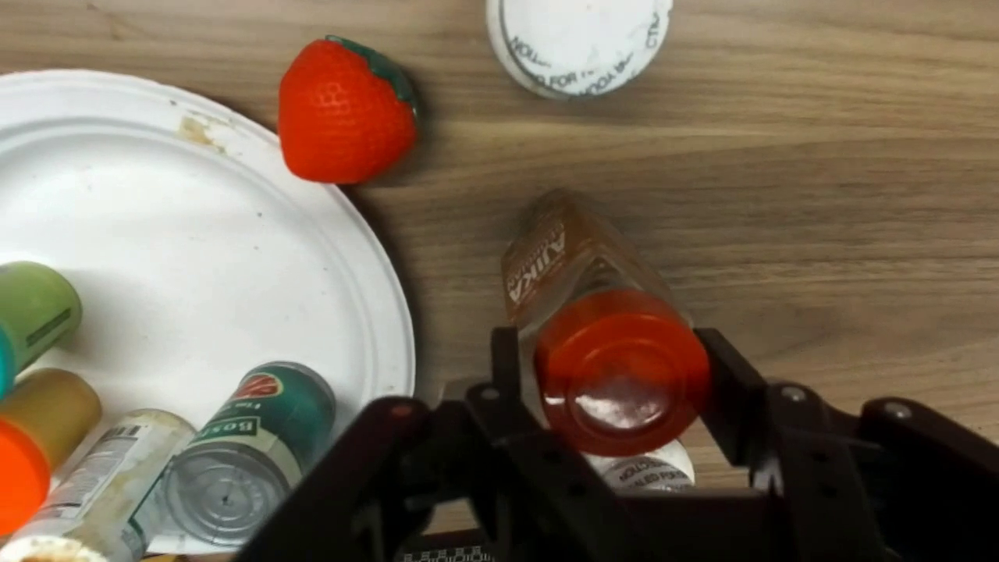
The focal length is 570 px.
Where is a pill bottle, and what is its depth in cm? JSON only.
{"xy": [580, 42], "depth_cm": 13.4}
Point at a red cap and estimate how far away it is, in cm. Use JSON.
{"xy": [616, 375], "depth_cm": 14.3}
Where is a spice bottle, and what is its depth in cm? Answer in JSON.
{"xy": [605, 324], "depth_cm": 14.0}
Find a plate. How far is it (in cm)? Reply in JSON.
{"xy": [180, 204], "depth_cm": 22.8}
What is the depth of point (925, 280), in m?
0.254
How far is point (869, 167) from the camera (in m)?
0.234
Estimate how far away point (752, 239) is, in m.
0.244
